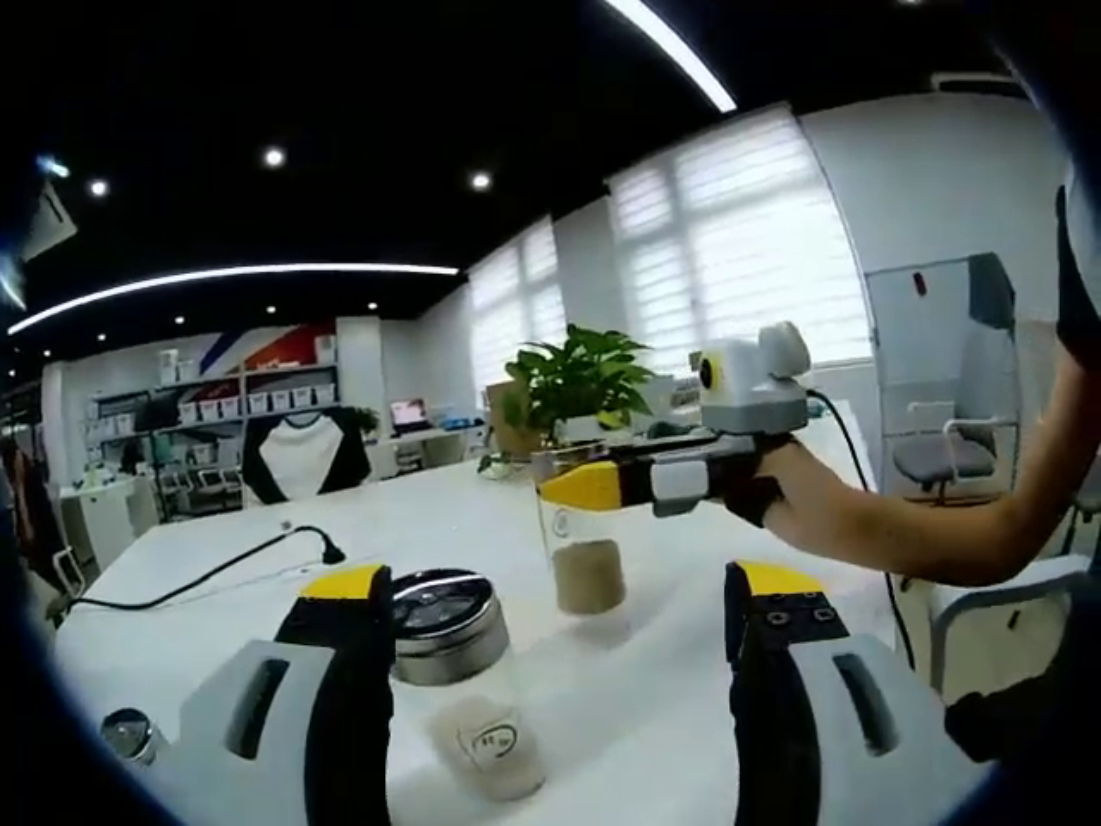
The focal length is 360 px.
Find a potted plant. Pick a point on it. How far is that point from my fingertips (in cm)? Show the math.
Where the fingertips would meet: at (554, 549), depth ≈ 12.4 cm
Potted plant: at (578, 386), depth ≈ 86.7 cm
Forward = object depth − fingertip depth = 86.7 − 12.4 = 74.3 cm
Right of the fingertips ≈ 4.3 cm
Down from the fingertips ≈ -10.7 cm
Straight-line distance = √(forward² + right² + down²) = √(74.3² + 4.3² + (-10.7)²) = 75.2 cm
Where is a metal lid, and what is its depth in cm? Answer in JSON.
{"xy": [449, 620], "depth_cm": 10.0}
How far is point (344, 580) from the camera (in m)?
0.087
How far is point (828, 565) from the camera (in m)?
0.250
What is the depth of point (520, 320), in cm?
364.2
